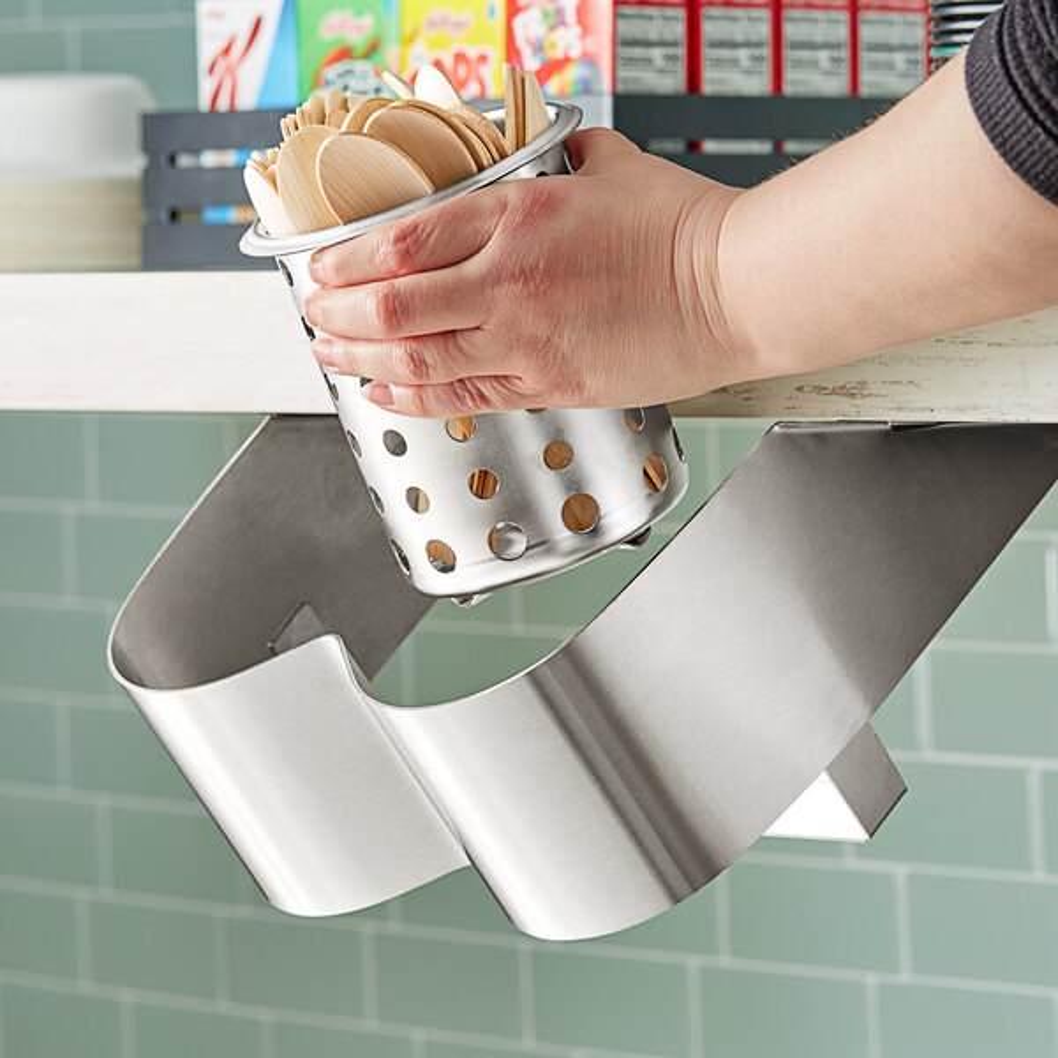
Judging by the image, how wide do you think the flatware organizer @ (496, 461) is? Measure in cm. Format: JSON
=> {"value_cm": 13.2}
